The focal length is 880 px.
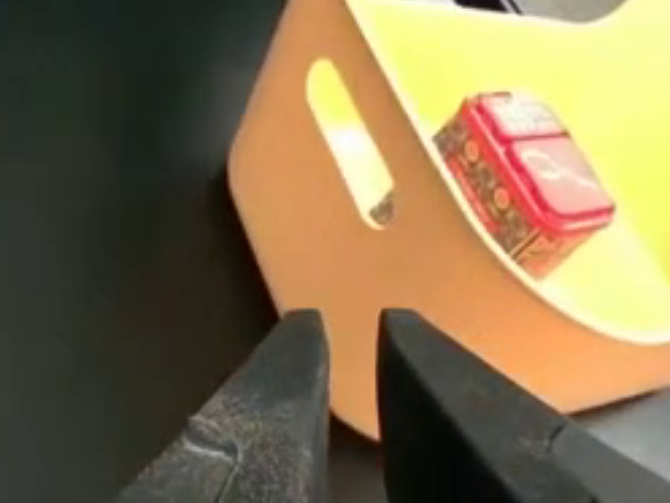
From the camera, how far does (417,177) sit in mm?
243

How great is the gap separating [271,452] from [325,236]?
22.0 centimetres

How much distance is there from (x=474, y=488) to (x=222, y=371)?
241 mm

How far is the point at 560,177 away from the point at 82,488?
20.0 cm

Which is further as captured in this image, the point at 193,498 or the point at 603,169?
the point at 603,169

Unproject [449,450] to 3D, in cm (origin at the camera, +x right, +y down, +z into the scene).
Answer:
(1.0, 1.7, 7.7)

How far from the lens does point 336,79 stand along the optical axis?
0.287 meters

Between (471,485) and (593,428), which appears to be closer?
(471,485)

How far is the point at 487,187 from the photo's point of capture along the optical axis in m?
0.333

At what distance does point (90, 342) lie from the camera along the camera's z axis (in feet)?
0.939

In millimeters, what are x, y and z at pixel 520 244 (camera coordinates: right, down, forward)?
(67, -3, 326)

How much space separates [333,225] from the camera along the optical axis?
0.283m

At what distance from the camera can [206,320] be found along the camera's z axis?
1.032 ft

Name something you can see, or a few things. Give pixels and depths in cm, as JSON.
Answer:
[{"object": "inner wall", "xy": [636, 131], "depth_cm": 47.9}]

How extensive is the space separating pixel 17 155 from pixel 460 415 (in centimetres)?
27.3

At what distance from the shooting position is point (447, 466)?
0.257 ft

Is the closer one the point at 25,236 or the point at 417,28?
the point at 25,236

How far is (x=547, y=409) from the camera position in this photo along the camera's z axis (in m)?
0.079
